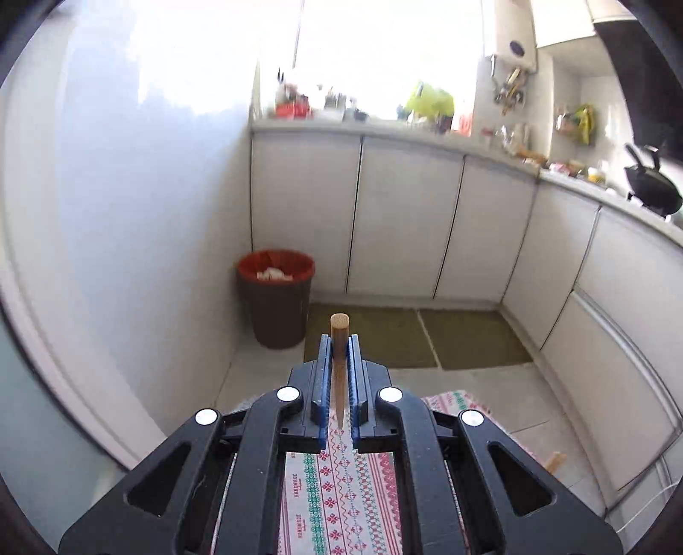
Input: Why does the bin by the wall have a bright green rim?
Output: The bin's rim is actually red or orange-red, not green.
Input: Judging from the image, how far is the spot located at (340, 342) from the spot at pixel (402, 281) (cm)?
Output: approx. 105.7 cm
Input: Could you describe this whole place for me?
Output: This looks like a bright kitchen with pale cabinets running under a window and around to the right, with various items on the countertop and a dark pan near the right edge. Greenish mats lie on the tiled floor near a dark bin. In the foreground, a black two-jawed gripper is poised over a cloth with red and green patterns.
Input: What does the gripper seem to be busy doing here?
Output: It seems to be holding a slim wooden stick upright between its jaws, above a patterned cloth.
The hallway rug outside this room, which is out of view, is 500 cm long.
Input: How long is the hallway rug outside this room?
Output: The hallway rug is 500 cm long.
